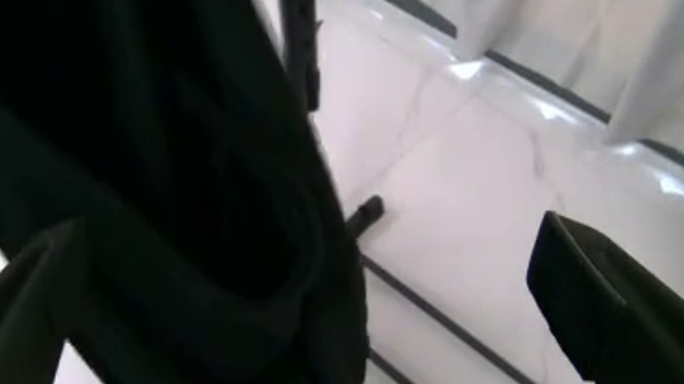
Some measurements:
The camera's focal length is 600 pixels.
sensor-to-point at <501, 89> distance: 1.5 meters
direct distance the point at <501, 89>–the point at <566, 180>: 0.3 meters
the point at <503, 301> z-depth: 1.2 meters
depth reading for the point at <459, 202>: 1.3 meters
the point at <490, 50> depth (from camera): 1.5 meters
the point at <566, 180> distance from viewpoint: 1.3 meters
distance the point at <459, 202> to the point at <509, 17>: 0.5 meters
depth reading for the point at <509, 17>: 1.5 meters
